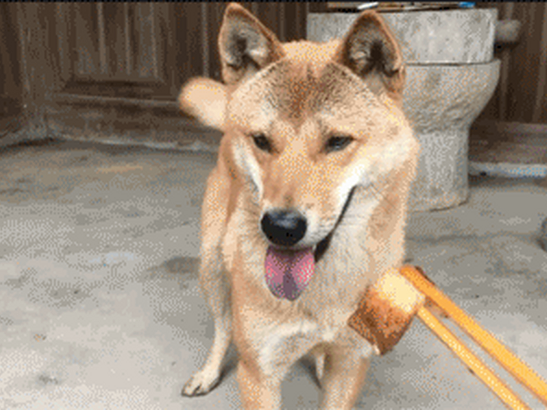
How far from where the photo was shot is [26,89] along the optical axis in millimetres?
6313

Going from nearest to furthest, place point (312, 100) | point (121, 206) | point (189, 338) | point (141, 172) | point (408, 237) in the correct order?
1. point (312, 100)
2. point (189, 338)
3. point (408, 237)
4. point (121, 206)
5. point (141, 172)

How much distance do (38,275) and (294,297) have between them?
2052mm

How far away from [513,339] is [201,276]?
131cm

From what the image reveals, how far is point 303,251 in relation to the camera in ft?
4.82

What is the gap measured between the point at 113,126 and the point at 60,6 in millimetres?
1364

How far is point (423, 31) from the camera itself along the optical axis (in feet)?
11.8

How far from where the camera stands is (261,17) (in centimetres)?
548

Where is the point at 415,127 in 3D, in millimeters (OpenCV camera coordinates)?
(938, -512, 3911)

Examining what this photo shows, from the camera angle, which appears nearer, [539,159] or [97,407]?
[97,407]

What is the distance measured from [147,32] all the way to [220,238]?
14.6ft

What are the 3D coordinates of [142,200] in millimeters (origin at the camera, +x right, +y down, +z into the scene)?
(-967, -32, 4341)

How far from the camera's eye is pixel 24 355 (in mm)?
2339

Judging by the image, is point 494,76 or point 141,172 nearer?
point 494,76

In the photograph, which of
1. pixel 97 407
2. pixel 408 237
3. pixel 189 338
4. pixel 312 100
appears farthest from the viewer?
pixel 408 237

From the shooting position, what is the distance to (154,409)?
2.04 m

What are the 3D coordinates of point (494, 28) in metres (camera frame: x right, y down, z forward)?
(1.43, -1.14, 3.83)

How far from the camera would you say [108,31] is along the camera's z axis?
240 inches

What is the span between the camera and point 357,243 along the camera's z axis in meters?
1.65

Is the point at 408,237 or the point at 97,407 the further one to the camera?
the point at 408,237

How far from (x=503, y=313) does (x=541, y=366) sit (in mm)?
423

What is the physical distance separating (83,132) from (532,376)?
5911mm

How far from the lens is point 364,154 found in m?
1.49
